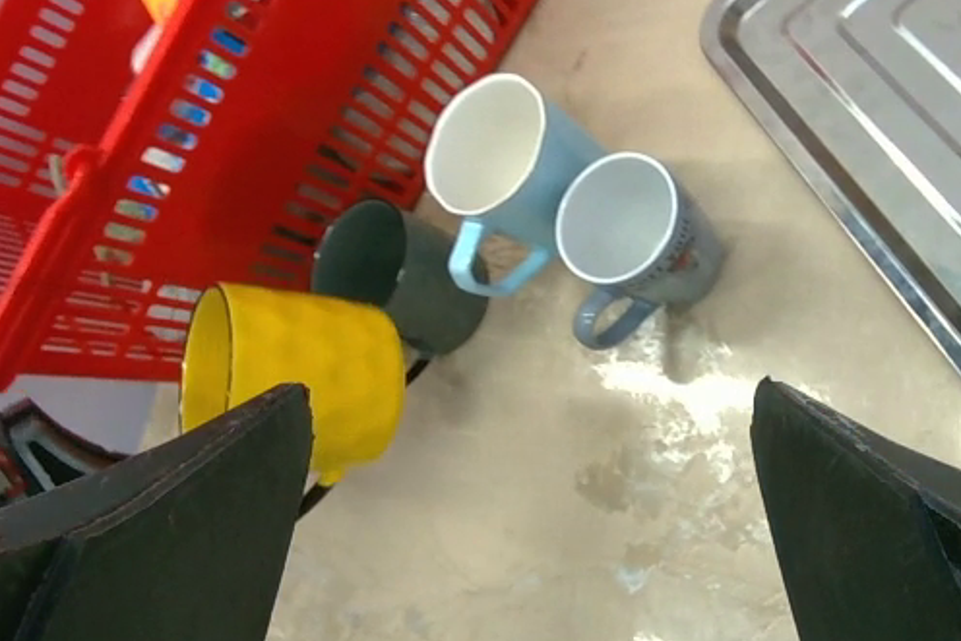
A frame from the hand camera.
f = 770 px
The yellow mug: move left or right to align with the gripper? right
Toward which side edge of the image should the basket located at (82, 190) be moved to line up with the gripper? right
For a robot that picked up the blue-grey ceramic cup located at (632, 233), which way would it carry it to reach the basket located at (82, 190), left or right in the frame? left
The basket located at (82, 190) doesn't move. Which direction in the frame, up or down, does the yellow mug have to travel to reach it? up
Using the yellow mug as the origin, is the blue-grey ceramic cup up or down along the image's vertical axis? up
